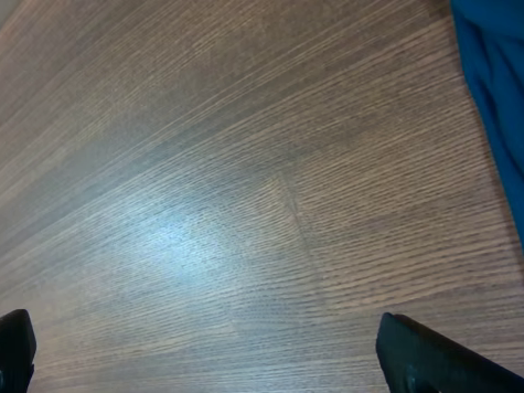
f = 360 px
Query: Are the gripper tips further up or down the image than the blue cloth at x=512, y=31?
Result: The gripper tips are further down in the image.
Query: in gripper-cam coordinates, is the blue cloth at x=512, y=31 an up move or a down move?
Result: Shift up.
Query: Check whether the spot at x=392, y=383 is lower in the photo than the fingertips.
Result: Yes.
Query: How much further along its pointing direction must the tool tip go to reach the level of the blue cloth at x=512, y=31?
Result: It's 106 millimetres.
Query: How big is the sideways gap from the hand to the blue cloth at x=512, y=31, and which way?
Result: 134 millimetres to the right, approximately.
